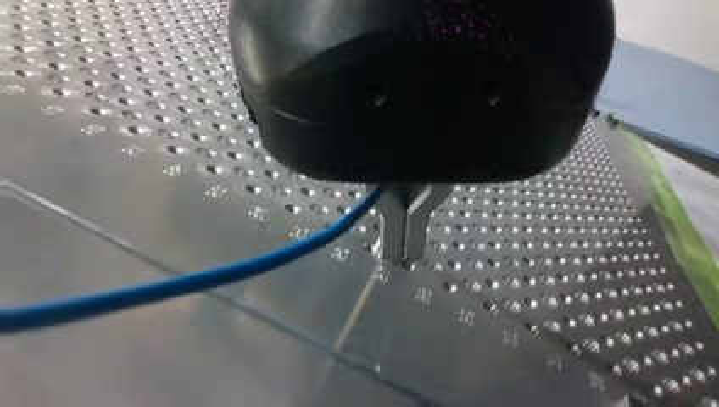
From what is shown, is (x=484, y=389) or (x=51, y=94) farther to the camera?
(x=51, y=94)

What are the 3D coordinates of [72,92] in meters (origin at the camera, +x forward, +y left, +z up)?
(0.243, 0.137, 0.060)

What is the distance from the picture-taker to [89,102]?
24.1 centimetres

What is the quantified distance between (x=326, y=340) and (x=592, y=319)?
0.494ft

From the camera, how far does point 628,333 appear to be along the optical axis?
259 millimetres

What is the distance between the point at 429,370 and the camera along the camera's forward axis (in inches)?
7.18

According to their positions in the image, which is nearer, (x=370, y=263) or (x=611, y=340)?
(x=370, y=263)

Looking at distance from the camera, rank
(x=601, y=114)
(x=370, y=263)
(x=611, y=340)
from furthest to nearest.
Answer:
(x=601, y=114), (x=611, y=340), (x=370, y=263)

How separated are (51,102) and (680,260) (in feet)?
1.33

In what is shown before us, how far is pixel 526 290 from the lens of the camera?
255mm

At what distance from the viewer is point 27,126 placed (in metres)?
0.21

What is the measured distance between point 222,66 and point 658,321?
1.003 ft

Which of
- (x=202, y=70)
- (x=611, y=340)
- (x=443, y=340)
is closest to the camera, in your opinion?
(x=443, y=340)

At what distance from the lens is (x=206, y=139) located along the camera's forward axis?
25.6 cm

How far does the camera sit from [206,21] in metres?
0.41

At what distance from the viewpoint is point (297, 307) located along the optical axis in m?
0.18

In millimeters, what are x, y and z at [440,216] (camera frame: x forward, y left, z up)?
(285, -41, 2)

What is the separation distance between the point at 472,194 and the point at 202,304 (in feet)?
0.68

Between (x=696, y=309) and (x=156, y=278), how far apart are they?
0.31 m

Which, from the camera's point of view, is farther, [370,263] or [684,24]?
[684,24]

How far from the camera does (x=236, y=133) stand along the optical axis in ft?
0.90

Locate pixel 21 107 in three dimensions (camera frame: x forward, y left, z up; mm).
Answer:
(216, 144, 47)

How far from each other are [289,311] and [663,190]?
0.49 m
